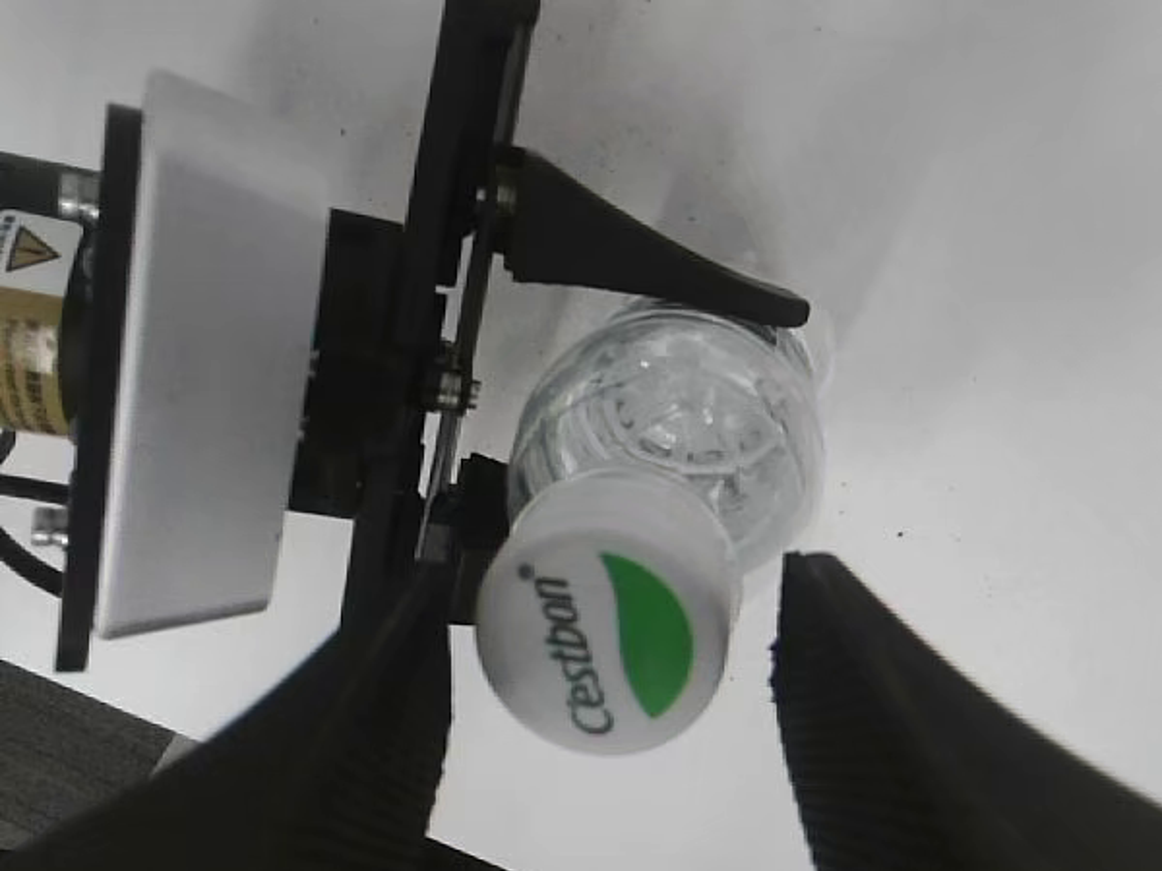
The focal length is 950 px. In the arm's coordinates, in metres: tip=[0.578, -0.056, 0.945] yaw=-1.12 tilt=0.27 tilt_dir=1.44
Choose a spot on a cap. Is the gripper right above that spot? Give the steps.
Cap: at (605, 641)
Where the gripper would land: (615, 628)
Gap right in the picture ~ 0.002 m
Gap up in the picture ~ 0.006 m
Picture right, in the arm's axes = (cos(yaw), sin(yaw)) = (cos(-1.12), sin(-1.12)) = (0.436, -0.900)
Picture up, in the arm's axes = (-sin(yaw), cos(yaw)) = (0.900, 0.436)
Move = gap right * picture right + gap up * picture up = 0.002 * (0.436, -0.900) + 0.006 * (0.900, 0.436) = (0.006, 0.001) m
New position = tip + move = (0.578, -0.056) + (0.006, 0.001) = (0.584, -0.055) m
Distance to move = sqrt(0.006**2 + 0.001**2) = 0.006 m
Lined up (within 0.02 m)? 0.006 < 0.02, so yes
